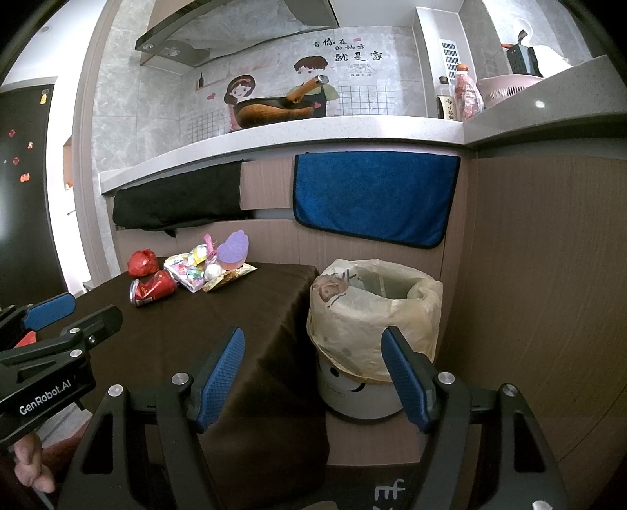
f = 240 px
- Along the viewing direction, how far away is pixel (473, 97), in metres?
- Its depth is about 0.470 metres.
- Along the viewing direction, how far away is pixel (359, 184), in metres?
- Its depth is about 0.508 metres.
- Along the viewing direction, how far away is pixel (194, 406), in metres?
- Its depth is about 0.060 metres.
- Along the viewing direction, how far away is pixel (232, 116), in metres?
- Its depth is about 1.058 metres.
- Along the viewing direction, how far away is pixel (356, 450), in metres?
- Its depth is about 0.364 metres.
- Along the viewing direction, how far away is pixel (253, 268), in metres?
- Its depth is about 0.581 metres.
